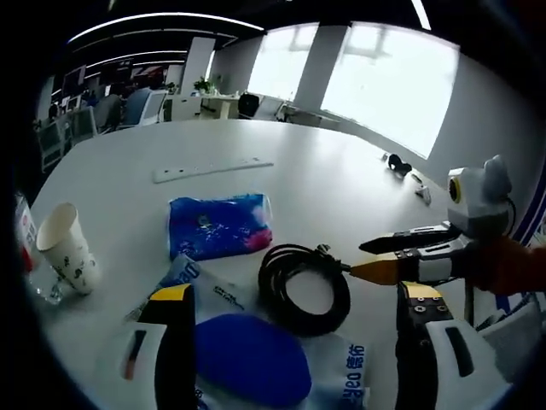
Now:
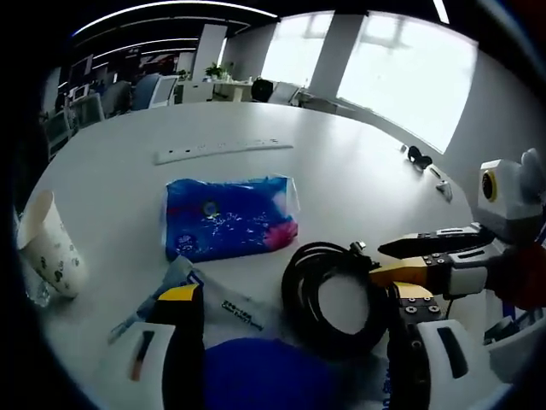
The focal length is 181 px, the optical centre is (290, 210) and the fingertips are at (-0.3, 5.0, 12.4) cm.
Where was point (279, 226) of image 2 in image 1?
[257, 233]
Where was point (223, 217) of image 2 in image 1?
[214, 226]
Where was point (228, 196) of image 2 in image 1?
[217, 211]
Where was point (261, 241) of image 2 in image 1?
[243, 244]
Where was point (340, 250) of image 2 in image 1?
[307, 251]
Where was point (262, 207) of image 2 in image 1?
[244, 219]
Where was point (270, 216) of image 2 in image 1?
[250, 225]
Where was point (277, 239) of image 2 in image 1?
[256, 243]
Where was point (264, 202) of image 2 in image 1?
[245, 214]
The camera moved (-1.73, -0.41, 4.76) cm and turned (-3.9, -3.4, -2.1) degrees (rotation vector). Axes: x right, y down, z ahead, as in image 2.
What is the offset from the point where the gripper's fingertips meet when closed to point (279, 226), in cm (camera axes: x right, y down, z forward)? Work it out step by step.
In image 1: (257, 233)
Lens distortion: small
Without the rotation = (257, 233) rotated by (3.9, 3.4, 2.1) degrees = (268, 219)
Parallax in x = 268 - 279 = -11 px
Pixels from centre = 268 - 290 = -22 px
Depth = (focal length * move right - pixels from centre * move ahead) / parallax = (181 * (-1.73) - (-22) * 4.76) / (-11) = (-313.13 - (-104.72)) / (-11) = -208.41 / (-11) = 18.9 cm
Right of the camera = (x - centre x) * depth / focal length = (279 - 290) * 18.9 / 181 = -1.1 cm
Down from the camera = (y - centre y) * depth / focal length = (226 - 210) * 18.9 / 181 = 1.7 cm
Offset = (right, down, depth) - fingertips = (-1.1, 1.7, 18.9) - (-0.3, 5.0, 12.4) = (-0.8, -3.3, 6.5) cm
Between the fingers? no
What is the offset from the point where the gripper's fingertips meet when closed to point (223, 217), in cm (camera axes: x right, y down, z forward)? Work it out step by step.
In image 1: (214, 226)
Lens distortion: small
Without the rotation = (214, 226) rotated by (3.9, 3.4, 2.1) degrees = (226, 211)
Parallax in y = 211 - 217 = -6 px, too small to triangulate
Depth by eye ~ 17.0 cm
Right of the camera ~ -6.5 cm
Down from the camera ~ 0.7 cm
Offset = (right, down, depth) - fingertips = (-6.5, 0.7, 17.0) - (-0.3, 5.0, 12.4) = (-6.2, -4.3, 4.6) cm
Between the fingers? no
